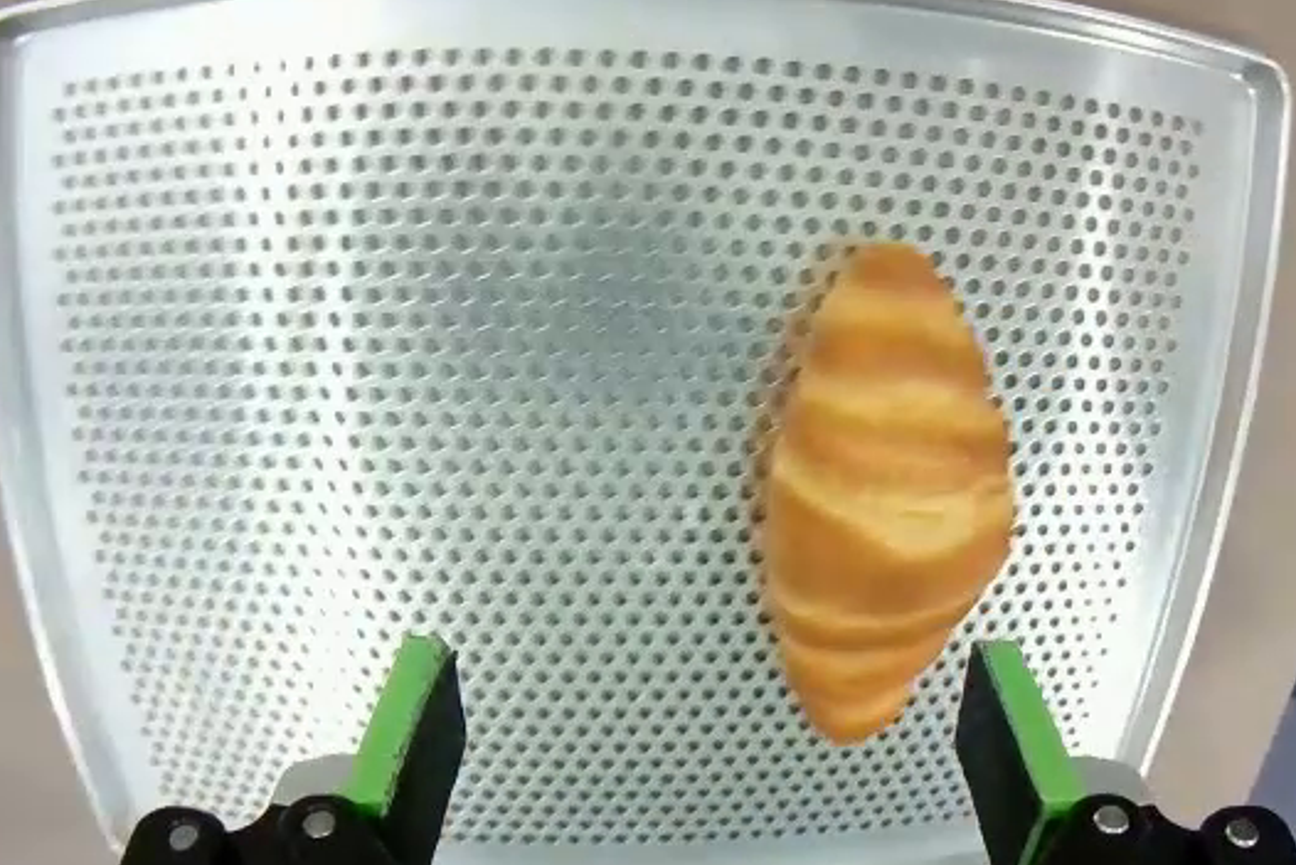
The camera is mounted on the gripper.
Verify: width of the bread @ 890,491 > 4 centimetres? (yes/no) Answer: yes
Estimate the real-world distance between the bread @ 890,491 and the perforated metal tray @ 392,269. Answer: around 14.4 centimetres
